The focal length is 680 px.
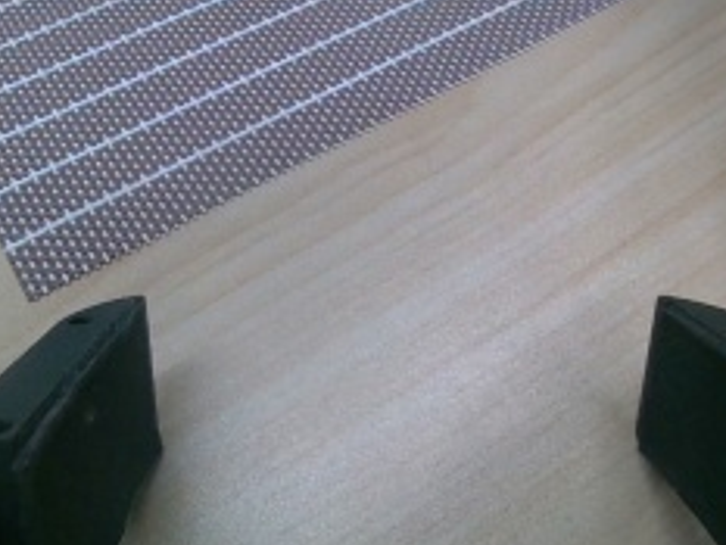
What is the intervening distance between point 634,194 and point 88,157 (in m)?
0.105

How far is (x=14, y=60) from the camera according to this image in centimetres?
14.4

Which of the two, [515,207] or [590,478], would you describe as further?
[515,207]

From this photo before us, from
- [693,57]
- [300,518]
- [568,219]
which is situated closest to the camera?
[300,518]

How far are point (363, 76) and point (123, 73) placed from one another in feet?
0.167

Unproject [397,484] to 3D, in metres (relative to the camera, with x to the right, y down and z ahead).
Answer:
(0.005, 0.032, 0.101)

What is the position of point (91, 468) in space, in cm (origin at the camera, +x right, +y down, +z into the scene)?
(-3.0, 2.1, 7.1)

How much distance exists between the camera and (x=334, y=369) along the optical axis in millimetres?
110

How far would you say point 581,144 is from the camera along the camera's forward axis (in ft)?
0.449

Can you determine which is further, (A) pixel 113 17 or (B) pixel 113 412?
(A) pixel 113 17

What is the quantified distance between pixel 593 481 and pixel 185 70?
11.2 centimetres

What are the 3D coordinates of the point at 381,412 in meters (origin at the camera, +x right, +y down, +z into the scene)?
(0.003, 0.022, 0.107)

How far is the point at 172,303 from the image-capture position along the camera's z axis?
0.378 ft

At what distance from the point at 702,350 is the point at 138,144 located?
0.105 m

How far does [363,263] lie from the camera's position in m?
0.121

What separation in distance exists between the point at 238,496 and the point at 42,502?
0.041m

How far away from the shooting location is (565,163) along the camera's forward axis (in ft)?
0.441

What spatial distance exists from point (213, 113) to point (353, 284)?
49 mm

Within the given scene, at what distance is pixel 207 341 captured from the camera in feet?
0.367

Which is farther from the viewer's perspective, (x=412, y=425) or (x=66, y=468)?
(x=412, y=425)

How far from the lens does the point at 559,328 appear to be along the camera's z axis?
4.57 inches

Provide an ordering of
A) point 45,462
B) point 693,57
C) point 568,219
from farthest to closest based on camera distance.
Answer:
point 693,57 → point 568,219 → point 45,462

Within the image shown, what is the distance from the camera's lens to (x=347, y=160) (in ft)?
0.435
